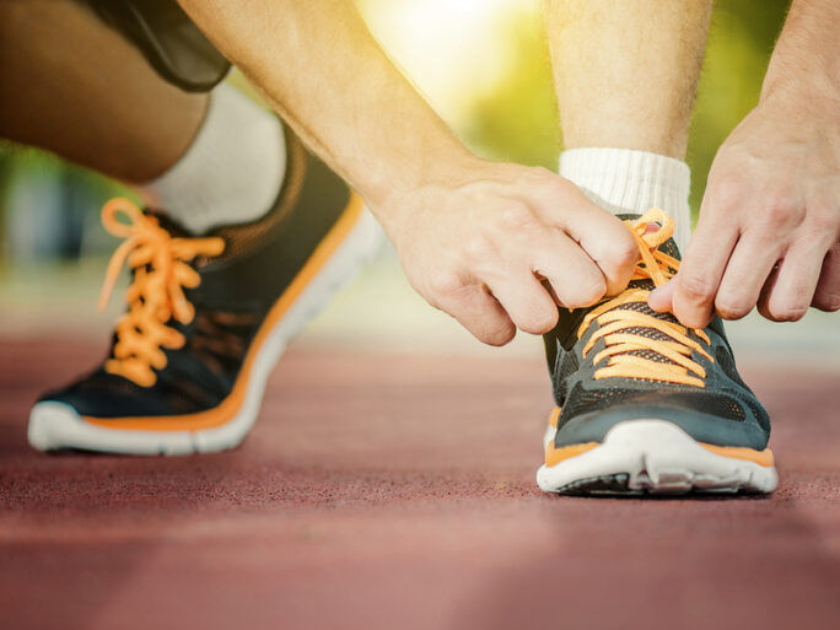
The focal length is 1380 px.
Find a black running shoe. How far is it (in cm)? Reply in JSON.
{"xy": [208, 317], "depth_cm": 85.9}
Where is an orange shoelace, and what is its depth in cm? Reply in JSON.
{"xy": [150, 289], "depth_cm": 84.1}
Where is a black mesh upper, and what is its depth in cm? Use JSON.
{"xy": [226, 300], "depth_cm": 86.5}
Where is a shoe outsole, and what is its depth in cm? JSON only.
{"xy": [233, 432], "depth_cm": 84.0}
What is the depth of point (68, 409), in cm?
79.3
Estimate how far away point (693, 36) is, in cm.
72.0
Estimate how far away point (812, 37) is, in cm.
67.3
